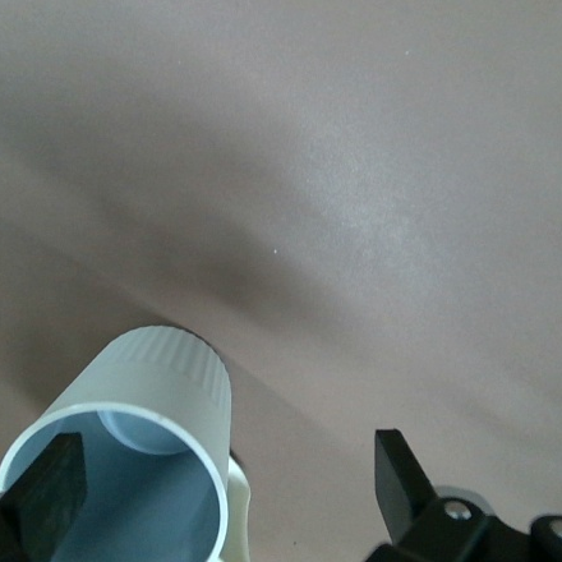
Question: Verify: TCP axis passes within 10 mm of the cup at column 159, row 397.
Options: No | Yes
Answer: No

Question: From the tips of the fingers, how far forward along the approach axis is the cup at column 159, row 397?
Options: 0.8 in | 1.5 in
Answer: 0.8 in

